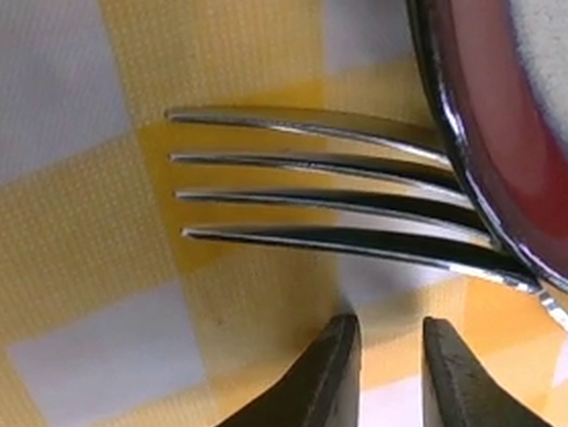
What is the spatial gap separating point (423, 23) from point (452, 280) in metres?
0.074

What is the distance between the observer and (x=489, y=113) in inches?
3.73

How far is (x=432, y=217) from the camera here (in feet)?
0.382

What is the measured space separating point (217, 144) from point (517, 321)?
0.084m

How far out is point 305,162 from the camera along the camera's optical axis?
0.109 metres

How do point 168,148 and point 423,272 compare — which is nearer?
point 168,148

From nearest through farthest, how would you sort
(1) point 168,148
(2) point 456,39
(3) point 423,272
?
1. (2) point 456,39
2. (1) point 168,148
3. (3) point 423,272

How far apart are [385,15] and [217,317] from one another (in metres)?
0.054

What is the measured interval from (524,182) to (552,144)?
12 millimetres

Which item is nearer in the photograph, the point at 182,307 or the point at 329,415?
the point at 329,415

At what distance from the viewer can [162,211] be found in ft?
0.360

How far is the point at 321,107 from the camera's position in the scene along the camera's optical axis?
0.352 ft

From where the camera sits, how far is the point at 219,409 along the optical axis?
0.144m

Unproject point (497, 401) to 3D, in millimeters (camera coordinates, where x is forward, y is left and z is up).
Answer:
(97, -27, -24)

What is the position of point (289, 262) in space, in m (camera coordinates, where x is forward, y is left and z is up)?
(0.125, -0.001, -0.008)

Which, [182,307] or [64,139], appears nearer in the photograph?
[64,139]

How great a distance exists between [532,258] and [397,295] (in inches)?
1.45

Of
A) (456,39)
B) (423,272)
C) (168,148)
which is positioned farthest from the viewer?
(423,272)

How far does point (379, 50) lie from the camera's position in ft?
0.341

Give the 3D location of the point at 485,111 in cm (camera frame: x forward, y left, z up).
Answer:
(9.3, -2.4, 1.2)

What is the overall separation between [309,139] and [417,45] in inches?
1.24

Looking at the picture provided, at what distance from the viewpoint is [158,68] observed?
96mm

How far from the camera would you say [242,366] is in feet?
0.453
